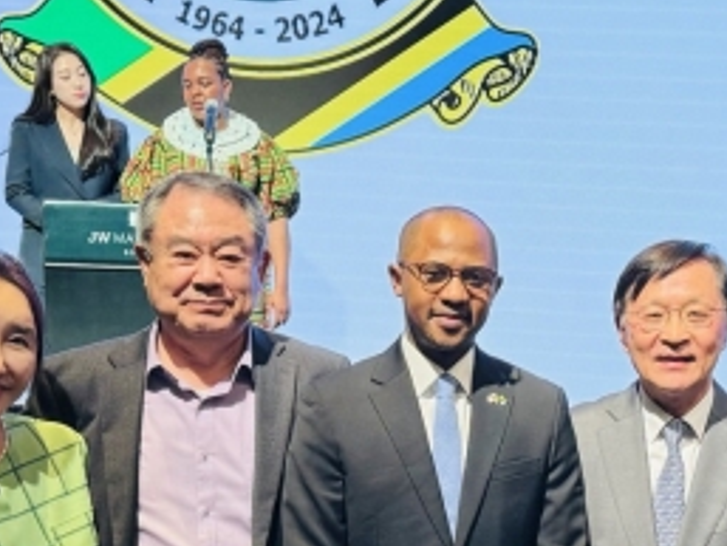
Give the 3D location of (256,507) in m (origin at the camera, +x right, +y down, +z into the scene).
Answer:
(-0.14, 0.32, 1.84)

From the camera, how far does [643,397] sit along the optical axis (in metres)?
1.90

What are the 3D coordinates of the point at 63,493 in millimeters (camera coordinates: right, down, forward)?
(-390, 288, 1796)

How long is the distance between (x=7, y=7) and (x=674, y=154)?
2362mm

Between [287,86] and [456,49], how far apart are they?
60 cm

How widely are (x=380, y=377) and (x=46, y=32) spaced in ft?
10.6

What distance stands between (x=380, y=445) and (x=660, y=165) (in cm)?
276

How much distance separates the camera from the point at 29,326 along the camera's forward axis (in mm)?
1734

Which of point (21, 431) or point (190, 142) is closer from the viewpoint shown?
point (21, 431)

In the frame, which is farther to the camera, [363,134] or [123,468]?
[363,134]

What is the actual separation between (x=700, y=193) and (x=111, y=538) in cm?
294

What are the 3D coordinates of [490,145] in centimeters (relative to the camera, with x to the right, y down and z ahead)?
(43, -43, 445)

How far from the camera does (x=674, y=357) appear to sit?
1.79 m

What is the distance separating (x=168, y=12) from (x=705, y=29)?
5.96 feet

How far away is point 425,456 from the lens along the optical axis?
181 cm

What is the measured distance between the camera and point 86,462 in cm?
184

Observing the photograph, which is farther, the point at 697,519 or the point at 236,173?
the point at 236,173

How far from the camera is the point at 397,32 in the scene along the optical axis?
447 cm

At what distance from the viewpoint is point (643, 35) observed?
170 inches

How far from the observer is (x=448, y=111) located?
4468 millimetres

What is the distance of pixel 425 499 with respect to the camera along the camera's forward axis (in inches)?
70.8
